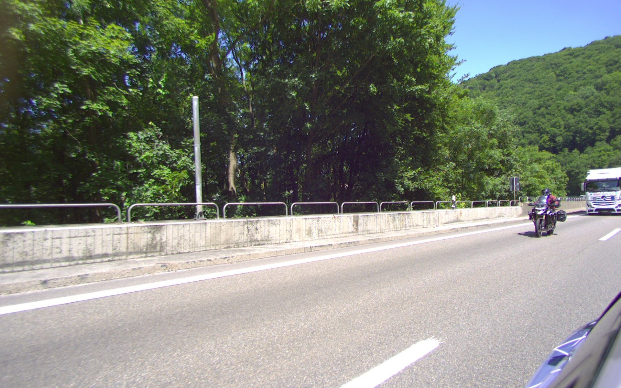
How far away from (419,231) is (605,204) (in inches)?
1016

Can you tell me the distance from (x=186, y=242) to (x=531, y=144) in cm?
5319

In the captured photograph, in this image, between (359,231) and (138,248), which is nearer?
(138,248)

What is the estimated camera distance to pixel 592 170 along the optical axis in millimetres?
29271

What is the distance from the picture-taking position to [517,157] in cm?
3755

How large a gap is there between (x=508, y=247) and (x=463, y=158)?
20103 mm

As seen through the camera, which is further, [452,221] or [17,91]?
[452,221]

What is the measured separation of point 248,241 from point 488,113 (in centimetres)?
2521

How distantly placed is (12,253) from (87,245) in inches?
40.8

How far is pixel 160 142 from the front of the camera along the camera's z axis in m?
12.1

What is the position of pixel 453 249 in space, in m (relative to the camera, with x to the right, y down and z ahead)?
(4.10, 1.58, 8.94)

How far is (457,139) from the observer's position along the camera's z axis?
26.8m

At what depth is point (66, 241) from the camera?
5795 mm

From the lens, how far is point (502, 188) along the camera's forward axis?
35.9m

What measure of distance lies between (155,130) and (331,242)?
7.99 metres

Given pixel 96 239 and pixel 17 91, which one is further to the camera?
pixel 17 91

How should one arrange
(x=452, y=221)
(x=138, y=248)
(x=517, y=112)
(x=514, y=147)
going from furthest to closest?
(x=514, y=147), (x=517, y=112), (x=452, y=221), (x=138, y=248)

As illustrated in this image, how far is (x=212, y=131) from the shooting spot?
12.6m

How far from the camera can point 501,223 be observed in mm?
17550

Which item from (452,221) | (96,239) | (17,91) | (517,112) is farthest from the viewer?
(517,112)

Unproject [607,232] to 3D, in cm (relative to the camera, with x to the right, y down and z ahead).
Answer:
(1211, 163, 1289)

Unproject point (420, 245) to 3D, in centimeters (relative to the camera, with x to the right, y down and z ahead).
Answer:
(343, 159, 963)

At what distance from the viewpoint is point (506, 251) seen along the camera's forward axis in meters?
8.52
